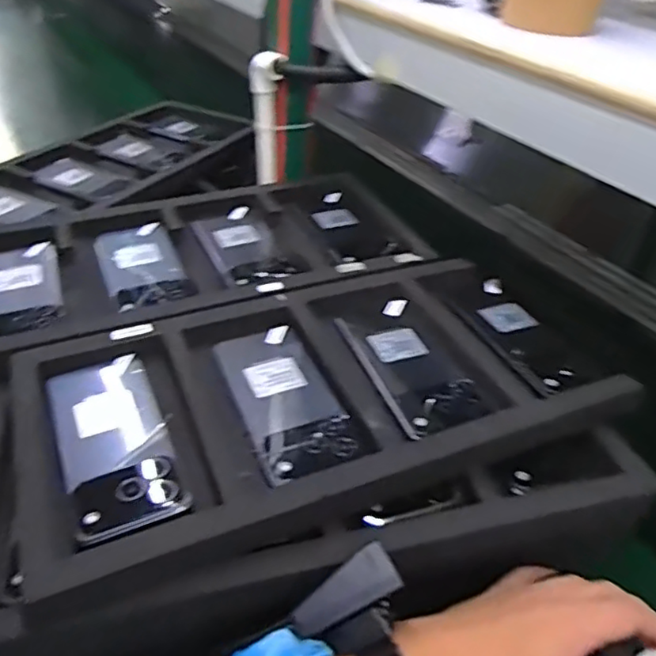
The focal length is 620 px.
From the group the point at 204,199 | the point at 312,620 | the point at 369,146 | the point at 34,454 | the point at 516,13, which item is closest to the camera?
the point at 312,620

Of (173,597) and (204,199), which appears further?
(204,199)

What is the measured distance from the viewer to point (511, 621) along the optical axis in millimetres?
386

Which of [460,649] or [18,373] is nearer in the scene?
[460,649]

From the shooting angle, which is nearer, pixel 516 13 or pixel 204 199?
pixel 516 13

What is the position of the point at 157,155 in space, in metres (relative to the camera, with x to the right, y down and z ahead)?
(-0.269, -0.271, 0.944)

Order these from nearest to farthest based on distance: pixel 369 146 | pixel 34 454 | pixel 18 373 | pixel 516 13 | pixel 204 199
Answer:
pixel 34 454 < pixel 18 373 < pixel 516 13 < pixel 204 199 < pixel 369 146

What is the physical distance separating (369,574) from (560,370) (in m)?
0.25

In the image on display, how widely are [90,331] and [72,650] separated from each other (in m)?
0.25

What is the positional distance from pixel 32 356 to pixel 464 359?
1.182 ft

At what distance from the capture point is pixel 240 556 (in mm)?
398

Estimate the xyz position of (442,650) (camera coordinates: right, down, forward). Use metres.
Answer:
(0.067, 0.188, 0.375)

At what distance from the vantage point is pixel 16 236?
0.66 metres

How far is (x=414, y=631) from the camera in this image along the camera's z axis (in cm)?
38.6

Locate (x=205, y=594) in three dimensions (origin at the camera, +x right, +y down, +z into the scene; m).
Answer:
(-0.077, 0.167, 0.397)

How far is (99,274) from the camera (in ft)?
1.95

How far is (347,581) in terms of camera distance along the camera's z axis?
1.241 ft

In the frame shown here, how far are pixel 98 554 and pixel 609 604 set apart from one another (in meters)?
0.31

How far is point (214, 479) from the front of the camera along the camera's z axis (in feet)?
1.40

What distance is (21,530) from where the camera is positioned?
0.38m

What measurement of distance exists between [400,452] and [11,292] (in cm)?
40.0

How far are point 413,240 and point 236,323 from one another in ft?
0.72

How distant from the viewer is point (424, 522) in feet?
1.43
